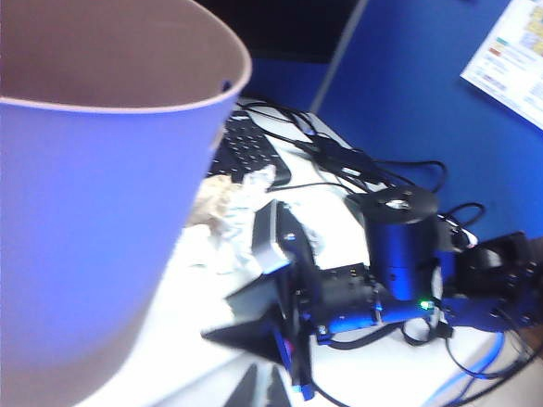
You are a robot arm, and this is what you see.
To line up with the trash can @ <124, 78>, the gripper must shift left.
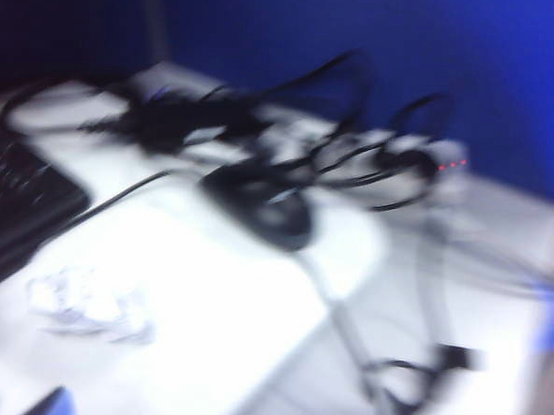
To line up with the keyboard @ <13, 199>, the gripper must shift left.
